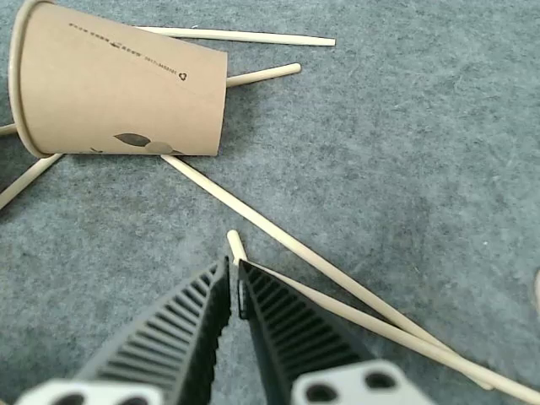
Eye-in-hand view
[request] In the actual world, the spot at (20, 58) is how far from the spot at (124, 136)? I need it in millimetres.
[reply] roughly 46 millimetres
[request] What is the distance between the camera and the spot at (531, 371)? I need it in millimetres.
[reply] I'd say 170 millimetres.
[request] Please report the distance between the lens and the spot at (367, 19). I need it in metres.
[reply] The camera is 0.223 metres from the spot at (367, 19).
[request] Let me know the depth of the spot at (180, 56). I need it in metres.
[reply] Estimated at 0.165 metres.
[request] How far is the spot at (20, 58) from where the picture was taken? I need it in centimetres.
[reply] 14.2 centimetres from the camera.
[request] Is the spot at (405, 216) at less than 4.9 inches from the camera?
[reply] no
